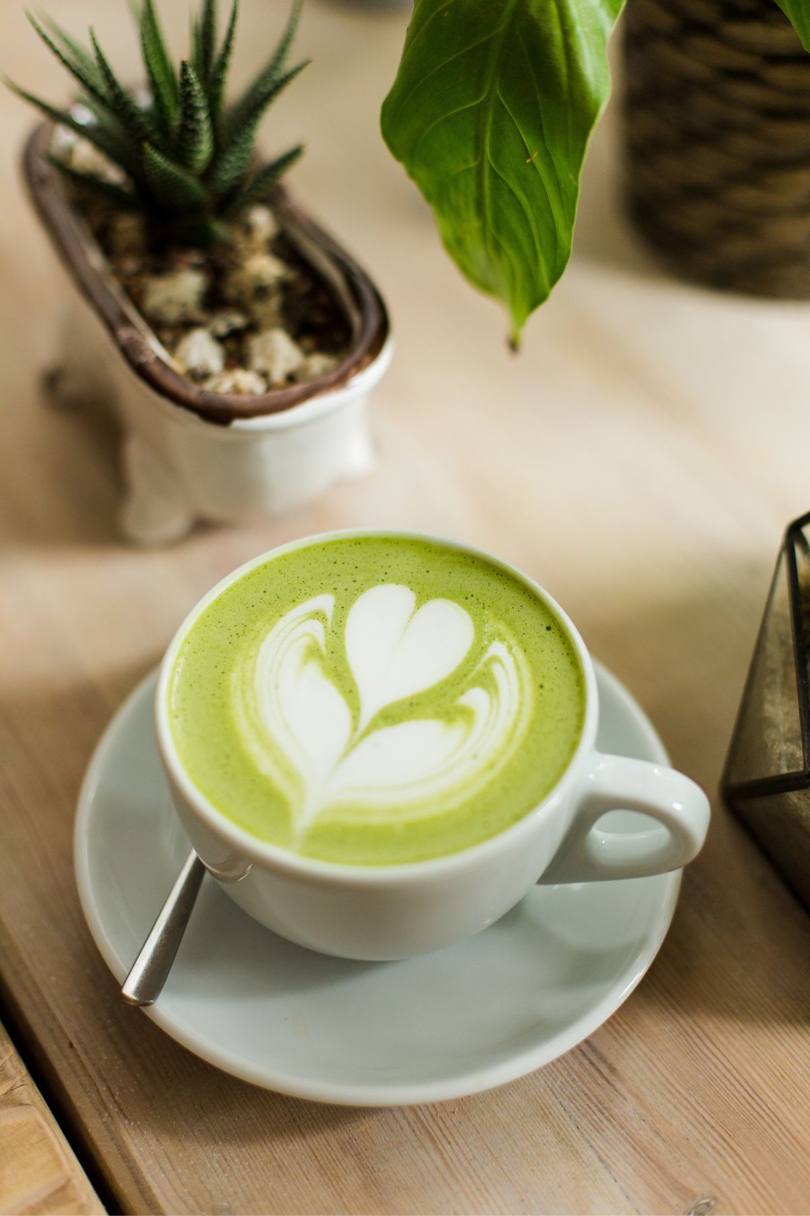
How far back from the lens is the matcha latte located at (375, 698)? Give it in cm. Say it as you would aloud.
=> Thirty-six centimetres
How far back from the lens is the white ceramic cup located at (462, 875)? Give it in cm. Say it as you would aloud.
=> Thirty-three centimetres
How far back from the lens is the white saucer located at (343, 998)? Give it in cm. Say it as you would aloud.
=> Thirty-seven centimetres
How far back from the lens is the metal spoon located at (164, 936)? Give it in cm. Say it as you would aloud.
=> Thirty-seven centimetres
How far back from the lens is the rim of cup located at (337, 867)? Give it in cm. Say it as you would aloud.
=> Thirty-three centimetres
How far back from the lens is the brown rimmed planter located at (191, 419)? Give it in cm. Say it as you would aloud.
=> Forty-three centimetres
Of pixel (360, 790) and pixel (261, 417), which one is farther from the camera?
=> Pixel (261, 417)
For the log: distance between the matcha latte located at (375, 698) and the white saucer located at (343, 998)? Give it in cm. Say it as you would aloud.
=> Seven centimetres
